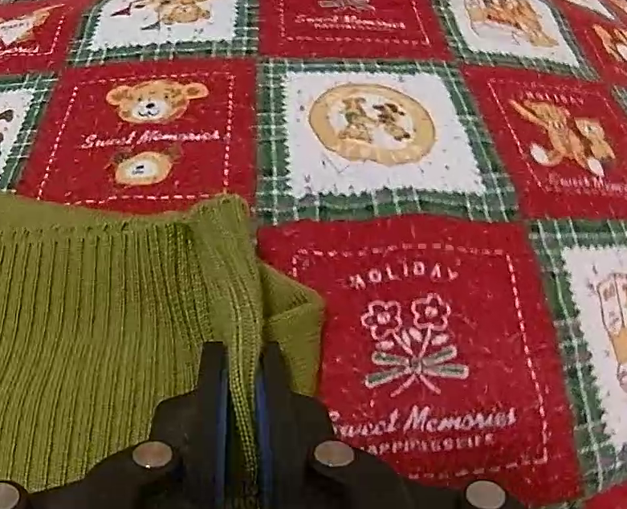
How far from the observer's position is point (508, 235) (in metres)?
0.16

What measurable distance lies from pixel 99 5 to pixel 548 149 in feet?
0.79

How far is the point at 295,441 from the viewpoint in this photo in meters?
0.08

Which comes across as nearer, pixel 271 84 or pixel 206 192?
pixel 206 192

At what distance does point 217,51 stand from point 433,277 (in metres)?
0.14

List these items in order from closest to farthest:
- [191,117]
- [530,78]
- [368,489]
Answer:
[368,489] < [191,117] < [530,78]

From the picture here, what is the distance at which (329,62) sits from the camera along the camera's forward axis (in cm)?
21.1

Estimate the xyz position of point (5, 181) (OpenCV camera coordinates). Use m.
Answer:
(-0.120, -0.028, 0.165)

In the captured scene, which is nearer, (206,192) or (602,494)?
(602,494)

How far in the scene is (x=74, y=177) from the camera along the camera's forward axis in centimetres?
16.8

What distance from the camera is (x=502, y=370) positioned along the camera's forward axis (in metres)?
0.13

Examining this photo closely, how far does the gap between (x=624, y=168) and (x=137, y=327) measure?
205mm

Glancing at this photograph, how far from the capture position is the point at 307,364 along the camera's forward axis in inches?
5.08

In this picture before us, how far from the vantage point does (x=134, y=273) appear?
0.13m

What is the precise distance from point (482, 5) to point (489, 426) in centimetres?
23.5

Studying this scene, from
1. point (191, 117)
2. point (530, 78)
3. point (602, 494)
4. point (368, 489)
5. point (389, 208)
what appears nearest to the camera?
point (368, 489)

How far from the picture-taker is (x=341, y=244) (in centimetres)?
15.5

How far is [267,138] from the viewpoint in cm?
18.1

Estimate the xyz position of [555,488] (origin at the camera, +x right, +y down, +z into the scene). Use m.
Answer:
(0.069, 0.064, 0.113)

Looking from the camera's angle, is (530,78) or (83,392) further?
(530,78)

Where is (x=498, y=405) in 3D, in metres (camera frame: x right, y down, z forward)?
(0.053, 0.042, 0.127)

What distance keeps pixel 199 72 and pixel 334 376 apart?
0.474 feet

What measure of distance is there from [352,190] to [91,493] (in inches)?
5.04
